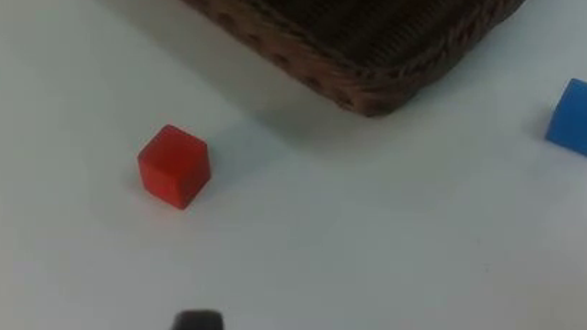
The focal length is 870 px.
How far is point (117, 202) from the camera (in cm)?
48.3
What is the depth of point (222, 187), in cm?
48.9
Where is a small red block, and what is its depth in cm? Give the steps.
Location: (173, 159)
Edges: (151, 194), (196, 138)
Size in pixels = √((196 − 151)² + (194 − 138)²) = 72 px
Physical size ≈ 4.1 cm
Distance = focal length × physical size / size in pixels = 870 × 4.1 / 72 = 49.5 cm
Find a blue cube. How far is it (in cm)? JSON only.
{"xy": [586, 112], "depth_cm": 48.5}
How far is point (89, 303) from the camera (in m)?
0.444
